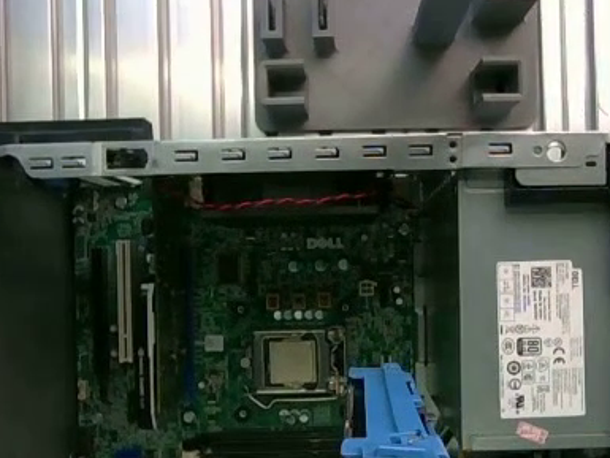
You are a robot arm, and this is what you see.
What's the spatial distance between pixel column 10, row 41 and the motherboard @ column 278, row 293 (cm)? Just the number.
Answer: 27.4
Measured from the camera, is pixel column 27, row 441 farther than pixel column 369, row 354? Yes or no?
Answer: No
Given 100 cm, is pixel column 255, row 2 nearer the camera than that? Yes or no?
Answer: Yes
